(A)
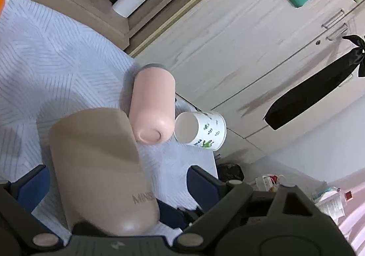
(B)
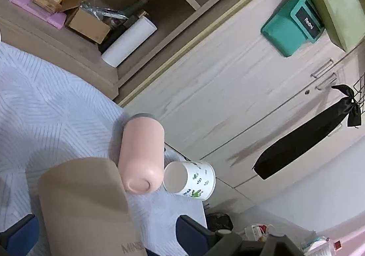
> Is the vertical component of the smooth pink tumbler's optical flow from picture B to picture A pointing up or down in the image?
Up.
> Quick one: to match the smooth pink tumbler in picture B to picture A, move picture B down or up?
Up.
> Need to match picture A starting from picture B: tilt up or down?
Down.
